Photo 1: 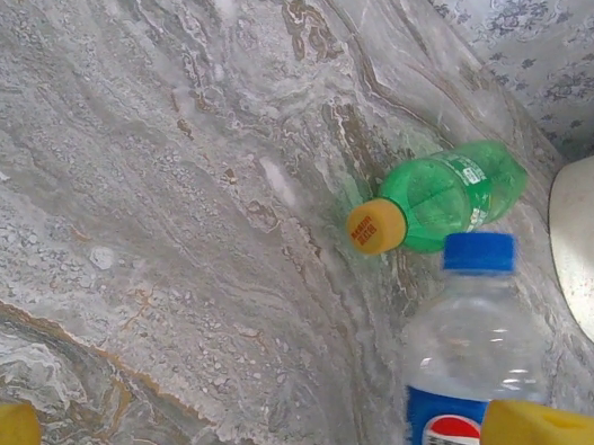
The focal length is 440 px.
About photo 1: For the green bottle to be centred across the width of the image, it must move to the left.
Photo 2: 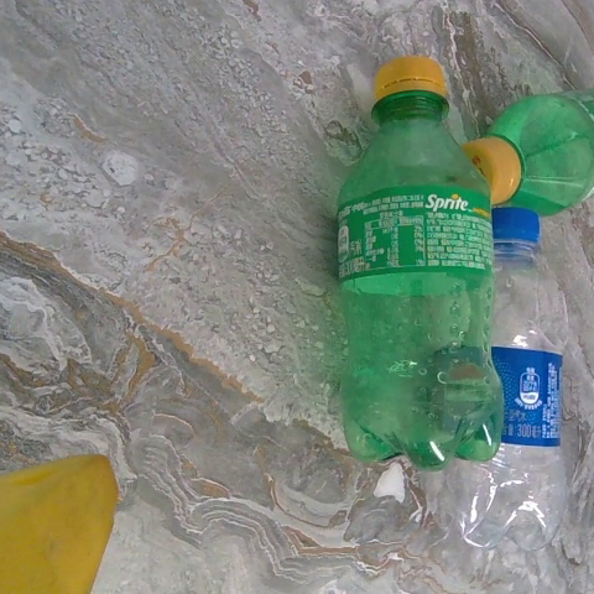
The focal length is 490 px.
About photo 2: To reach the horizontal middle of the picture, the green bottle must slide left.
